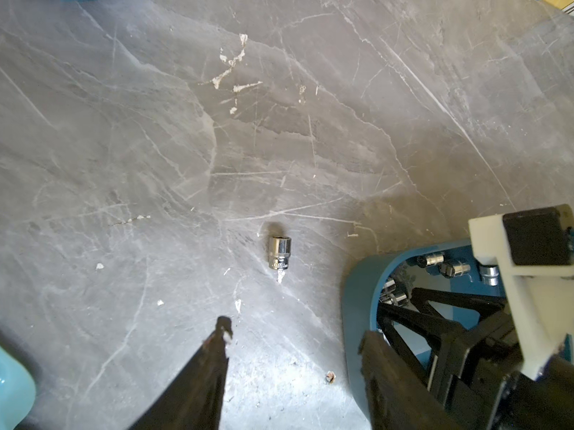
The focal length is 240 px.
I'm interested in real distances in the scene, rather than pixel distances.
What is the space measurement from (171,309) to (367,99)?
10.69 inches

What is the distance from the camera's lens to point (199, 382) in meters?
0.07

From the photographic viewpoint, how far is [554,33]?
15.67 inches

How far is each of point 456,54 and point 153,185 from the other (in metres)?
0.40

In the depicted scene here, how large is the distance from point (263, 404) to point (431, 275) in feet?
0.70

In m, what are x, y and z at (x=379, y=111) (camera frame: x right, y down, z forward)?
(0.105, -0.110, 0.268)

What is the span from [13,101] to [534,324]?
34.5 centimetres

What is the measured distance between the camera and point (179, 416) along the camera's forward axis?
6.0 cm

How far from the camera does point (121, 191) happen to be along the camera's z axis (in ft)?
0.61

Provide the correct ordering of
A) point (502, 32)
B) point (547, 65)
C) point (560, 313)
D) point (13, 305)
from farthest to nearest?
point (547, 65), point (502, 32), point (13, 305), point (560, 313)

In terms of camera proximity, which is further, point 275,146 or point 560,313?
point 275,146

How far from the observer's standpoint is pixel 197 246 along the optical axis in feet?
0.66

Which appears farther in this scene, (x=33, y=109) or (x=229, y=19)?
(x=229, y=19)

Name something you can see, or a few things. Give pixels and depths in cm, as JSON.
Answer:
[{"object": "chrome socket", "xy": [280, 252], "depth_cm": 20.6}]

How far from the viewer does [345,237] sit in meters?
0.24

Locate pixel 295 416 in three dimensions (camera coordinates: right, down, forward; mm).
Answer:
(8, 167, 217)

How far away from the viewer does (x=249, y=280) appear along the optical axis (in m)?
0.21

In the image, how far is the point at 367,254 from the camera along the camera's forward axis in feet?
0.82
